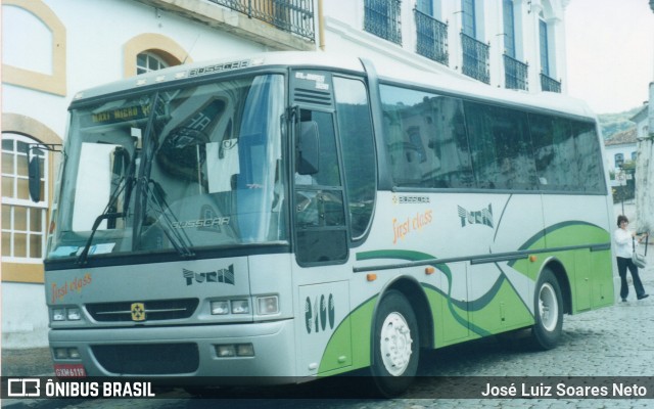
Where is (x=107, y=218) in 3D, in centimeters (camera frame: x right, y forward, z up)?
(-181, 773, -11)

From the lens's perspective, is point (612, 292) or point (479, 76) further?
point (479, 76)

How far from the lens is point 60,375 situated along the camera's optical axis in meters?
7.96

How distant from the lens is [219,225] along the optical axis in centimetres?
727

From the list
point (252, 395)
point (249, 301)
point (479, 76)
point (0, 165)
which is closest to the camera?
point (249, 301)

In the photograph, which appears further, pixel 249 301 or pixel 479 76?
pixel 479 76

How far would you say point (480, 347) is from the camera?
12562 mm

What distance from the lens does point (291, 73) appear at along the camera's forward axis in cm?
762

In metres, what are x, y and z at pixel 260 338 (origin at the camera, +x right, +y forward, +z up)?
(-0.50, 6.98, -1.00)

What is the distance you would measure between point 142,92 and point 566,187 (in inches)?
264

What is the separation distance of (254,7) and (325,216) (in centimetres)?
968

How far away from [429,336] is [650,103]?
40.3 metres

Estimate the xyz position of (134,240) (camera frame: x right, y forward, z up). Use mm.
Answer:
(-1556, 7586, -293)

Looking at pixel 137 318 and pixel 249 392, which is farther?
pixel 249 392

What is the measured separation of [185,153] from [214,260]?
3.23 feet

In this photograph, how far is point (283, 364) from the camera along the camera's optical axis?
23.0 feet

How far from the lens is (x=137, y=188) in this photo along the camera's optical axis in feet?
25.1

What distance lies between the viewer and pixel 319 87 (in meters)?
7.93

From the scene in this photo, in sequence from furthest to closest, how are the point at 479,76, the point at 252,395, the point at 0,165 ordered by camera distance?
the point at 479,76, the point at 0,165, the point at 252,395

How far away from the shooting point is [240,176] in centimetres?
731

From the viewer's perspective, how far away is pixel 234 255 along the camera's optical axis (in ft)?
23.4

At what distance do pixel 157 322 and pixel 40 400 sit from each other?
2.30 metres

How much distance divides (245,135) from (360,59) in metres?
1.83
